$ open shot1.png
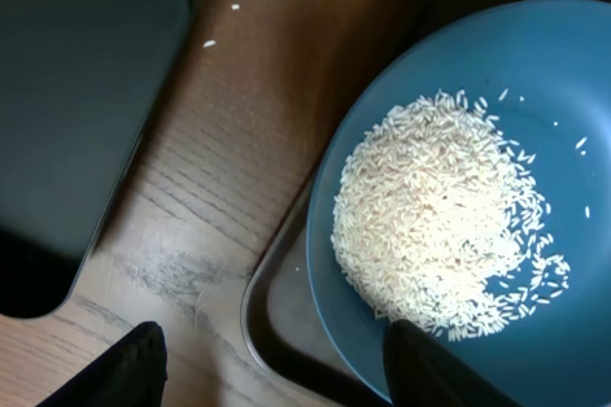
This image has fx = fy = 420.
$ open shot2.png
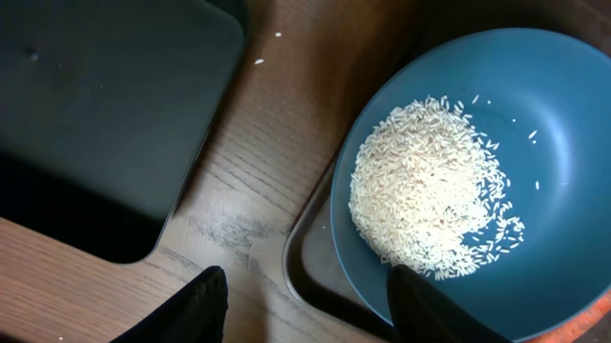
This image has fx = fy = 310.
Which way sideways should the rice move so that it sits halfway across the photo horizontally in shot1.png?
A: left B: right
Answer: A
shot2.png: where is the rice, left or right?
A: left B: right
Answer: B
